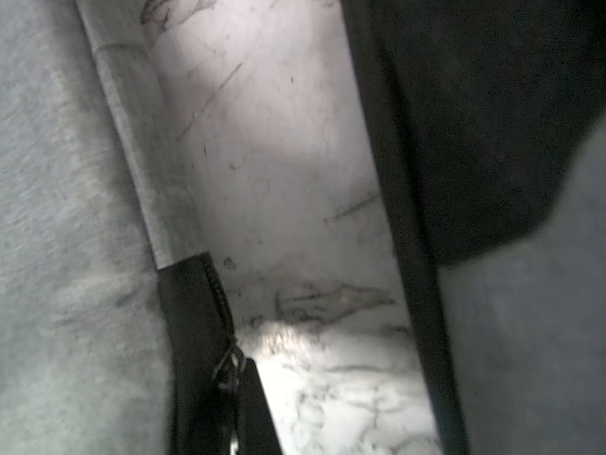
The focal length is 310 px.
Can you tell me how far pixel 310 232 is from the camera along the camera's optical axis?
0.109 metres

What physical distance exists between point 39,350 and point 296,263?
0.269 feet

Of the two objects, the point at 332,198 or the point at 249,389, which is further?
the point at 332,198

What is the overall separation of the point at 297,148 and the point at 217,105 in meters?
0.031

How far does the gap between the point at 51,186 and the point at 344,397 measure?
0.376ft

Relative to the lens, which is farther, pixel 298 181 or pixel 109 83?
pixel 298 181

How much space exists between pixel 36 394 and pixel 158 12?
12.0 cm

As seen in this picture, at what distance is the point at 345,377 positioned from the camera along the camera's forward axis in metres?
0.117

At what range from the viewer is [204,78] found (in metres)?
0.100

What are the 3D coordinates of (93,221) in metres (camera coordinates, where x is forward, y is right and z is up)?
(0.076, -0.058, 0.001)

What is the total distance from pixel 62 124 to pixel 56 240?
3.0cm

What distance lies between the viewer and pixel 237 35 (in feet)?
0.319

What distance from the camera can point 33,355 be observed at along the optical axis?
0.077 meters

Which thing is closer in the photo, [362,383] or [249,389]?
[249,389]

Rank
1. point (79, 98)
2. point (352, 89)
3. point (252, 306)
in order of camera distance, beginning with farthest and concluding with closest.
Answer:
1. point (252, 306)
2. point (352, 89)
3. point (79, 98)

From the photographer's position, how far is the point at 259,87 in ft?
0.327

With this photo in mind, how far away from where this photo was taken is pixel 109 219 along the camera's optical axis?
0.253 ft

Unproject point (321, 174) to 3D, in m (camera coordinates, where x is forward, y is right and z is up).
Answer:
(0.104, 0.005, 0.016)

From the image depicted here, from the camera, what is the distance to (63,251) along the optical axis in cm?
7.5

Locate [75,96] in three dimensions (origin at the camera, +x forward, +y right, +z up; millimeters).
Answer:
(73, -62, 33)

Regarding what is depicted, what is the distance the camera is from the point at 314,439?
12.3 centimetres

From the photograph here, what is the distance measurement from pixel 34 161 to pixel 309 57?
86 millimetres

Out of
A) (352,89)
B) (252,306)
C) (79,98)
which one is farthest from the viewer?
(252,306)
